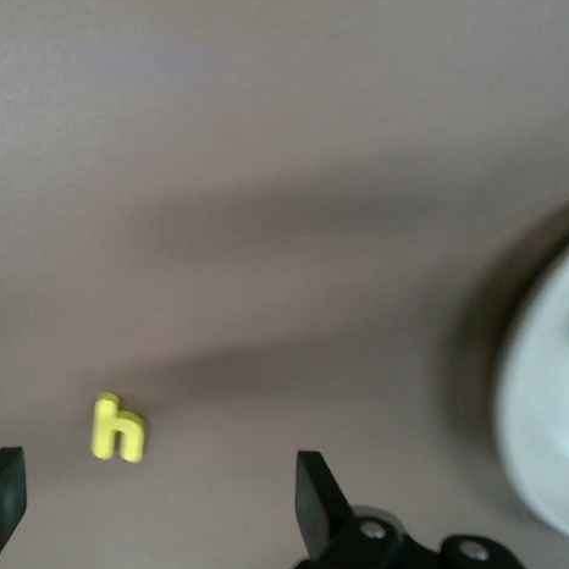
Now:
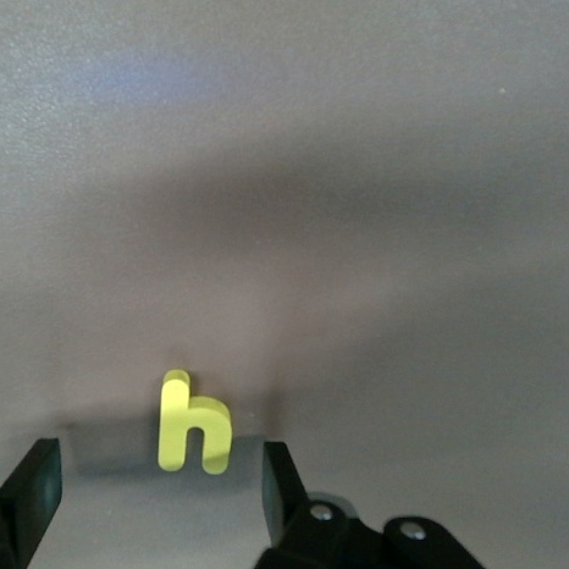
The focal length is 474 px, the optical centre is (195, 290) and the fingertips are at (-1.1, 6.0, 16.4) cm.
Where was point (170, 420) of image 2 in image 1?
[101, 425]
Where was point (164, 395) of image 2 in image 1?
[96, 408]
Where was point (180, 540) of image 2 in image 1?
[104, 513]
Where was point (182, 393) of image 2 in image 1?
[110, 408]
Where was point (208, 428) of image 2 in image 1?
[128, 432]
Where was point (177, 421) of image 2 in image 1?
[106, 426]
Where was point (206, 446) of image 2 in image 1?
[127, 443]
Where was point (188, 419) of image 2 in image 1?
[114, 425]
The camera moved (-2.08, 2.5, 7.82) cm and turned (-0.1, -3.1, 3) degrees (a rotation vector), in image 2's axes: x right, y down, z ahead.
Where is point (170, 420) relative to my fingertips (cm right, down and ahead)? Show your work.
In image 1: (101, 425)
Lens distortion: small
With the camera's turn undone = (101, 425) rotated by (0.1, 3.1, -3) degrees = (135, 427)
Parallax in x = 135 - 170 = -35 px
Pixels from centre = 135 - 195 = -60 px
Depth = (focal length * move right - pixels from centre * move ahead) / parallax = (474 * (-2.08) - (-60) * 7.82) / (-35) = (-985.92 - (-469.2)) / (-35) = -516.72 / (-35) = 14.8 cm
Right of the camera = (x - centre x) * depth / focal length = (170 - 195) * 14.8 / 474 = -0.8 cm
Down from the camera = (y - centre y) * depth / focal length = (420 - 290) * 14.8 / 474 = 4.1 cm
From the fingertips = (right, down, depth) - fingertips = (-0.8, 4.1, 14.8) - (-1.1, 6.0, 16.4) = (0.3, -1.9, -1.6) cm
If I closed now, would that point be between the fingertips? no
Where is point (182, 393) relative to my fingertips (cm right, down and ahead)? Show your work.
In image 1: (110, 408)
Lens distortion: small
With the camera's turn undone = (110, 408) rotated by (0.1, 3.1, -3) degrees = (142, 410)
Parallax in x = 142 - 182 = -40 px
Pixels from centre = 142 - 195 = -53 px
Depth = (focal length * move right - pixels from centre * move ahead) / parallax = (474 * (-2.08) - (-53) * 7.82) / (-40) = (-985.92 - (-414.46)) / (-40) = -571.46 / (-40) = 14.3 cm
Right of the camera = (x - centre x) * depth / focal length = (182 - 195) * 14.3 / 474 = -0.4 cm
Down from the camera = (y - centre y) * depth / focal length = (393 - 290) * 14.3 / 474 = 3.1 cm
From the fingertips = (right, down, depth) - fingertips = (-0.4, 3.1, 14.3) - (-1.1, 6.0, 16.4) = (0.7, -2.9, -2.1) cm
If I closed now, would that point be between the fingertips? no
